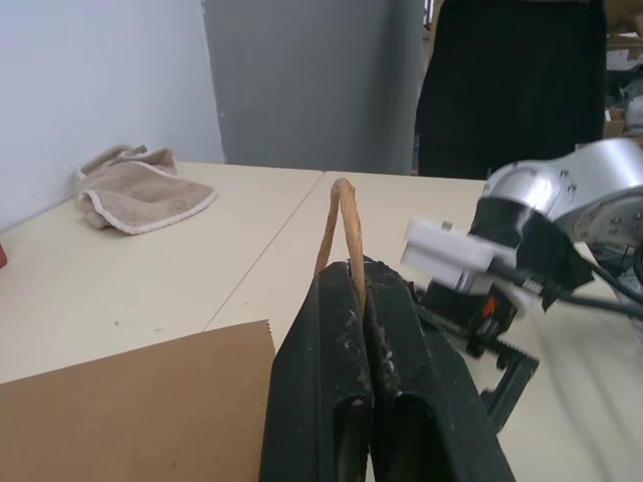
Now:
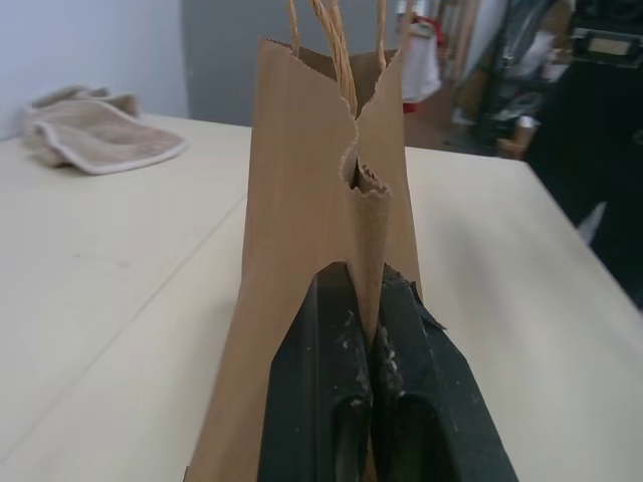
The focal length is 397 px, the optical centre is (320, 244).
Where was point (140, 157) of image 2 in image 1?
[173, 213]
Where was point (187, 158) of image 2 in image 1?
[216, 209]
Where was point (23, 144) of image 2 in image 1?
[76, 206]
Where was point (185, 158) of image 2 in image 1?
[215, 209]
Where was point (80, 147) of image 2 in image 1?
[121, 209]
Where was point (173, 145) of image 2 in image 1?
[204, 196]
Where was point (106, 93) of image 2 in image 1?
[145, 150]
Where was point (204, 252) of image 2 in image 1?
[225, 314]
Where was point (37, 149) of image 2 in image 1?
[86, 212]
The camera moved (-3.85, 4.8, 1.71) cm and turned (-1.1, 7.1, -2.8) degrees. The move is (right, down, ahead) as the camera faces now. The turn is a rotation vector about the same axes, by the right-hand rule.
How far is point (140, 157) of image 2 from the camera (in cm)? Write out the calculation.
Same point in image 1: (173, 213)
Lens distortion: small
Without the rotation = (173, 213) rotated by (1.1, -7.1, 2.8) degrees = (116, 195)
Parallax in y = 195 - 157 = 38 px
Pixels from centre = 195 - 244 = -49 px
Depth = (focal length * move down - pixels from centre * move ahead) / parallax = (397 * 4.8 - (-49) * 1.71) / 38 = (1905.6 - (-83.79)) / 38 = 1989.39 / 38 = 52.4 cm
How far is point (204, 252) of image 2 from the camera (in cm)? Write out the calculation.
Same point in image 1: (225, 314)
Lens distortion: small
Without the rotation = (225, 314) rotated by (1.1, -7.1, 2.8) degrees = (168, 303)
Parallax in y = 303 - 252 = 51 px
Pixels from centre = 303 - 244 = 59 px
Depth = (focal length * move down - pixels from centre * move ahead) / parallax = (397 * 4.8 - 59 * 1.71) / 51 = (1905.6 - 100.89) / 51 = 1804.71 / 51 = 35.4 cm
